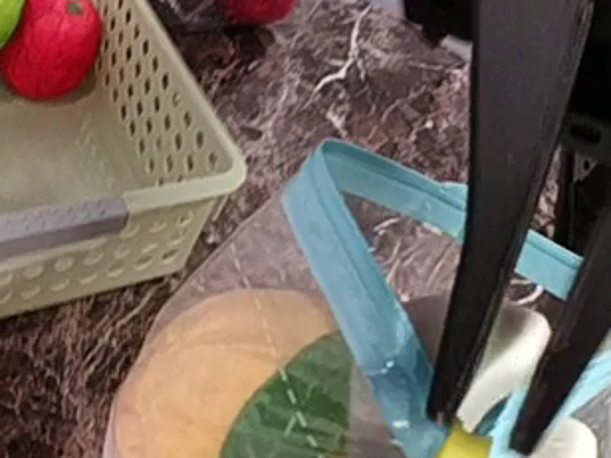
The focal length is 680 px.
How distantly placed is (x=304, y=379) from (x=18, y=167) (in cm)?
29.6

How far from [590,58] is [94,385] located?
0.828 feet

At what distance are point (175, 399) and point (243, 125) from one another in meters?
0.354

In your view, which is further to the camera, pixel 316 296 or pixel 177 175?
pixel 177 175

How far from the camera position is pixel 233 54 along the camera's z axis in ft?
1.690

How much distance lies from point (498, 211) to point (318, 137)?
1.278 feet

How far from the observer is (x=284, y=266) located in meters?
0.134

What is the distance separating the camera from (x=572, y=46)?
100 mm

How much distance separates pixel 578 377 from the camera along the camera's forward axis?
99 millimetres

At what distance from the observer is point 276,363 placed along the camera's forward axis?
12.1cm

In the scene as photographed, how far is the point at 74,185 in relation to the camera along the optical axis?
0.366m

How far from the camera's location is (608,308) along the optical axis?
0.321 feet

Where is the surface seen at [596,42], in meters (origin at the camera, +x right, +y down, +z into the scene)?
(0.053, -0.035, 0.114)

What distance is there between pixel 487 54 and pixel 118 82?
32.5 cm

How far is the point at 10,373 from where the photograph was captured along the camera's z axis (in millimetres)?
286

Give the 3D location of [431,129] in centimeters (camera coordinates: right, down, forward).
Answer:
(10.3, -8.2, 55.1)

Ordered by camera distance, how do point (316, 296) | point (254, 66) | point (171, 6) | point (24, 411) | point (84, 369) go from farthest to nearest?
point (254, 66), point (171, 6), point (84, 369), point (24, 411), point (316, 296)

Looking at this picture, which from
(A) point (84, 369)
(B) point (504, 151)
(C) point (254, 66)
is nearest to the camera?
(B) point (504, 151)

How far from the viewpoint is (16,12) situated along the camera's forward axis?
339mm

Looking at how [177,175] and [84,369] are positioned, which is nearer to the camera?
[84,369]

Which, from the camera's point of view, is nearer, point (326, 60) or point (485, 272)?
point (485, 272)

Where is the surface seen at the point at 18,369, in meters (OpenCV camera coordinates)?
(-0.132, 0.063, 0.288)

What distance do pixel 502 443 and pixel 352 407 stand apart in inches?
1.27
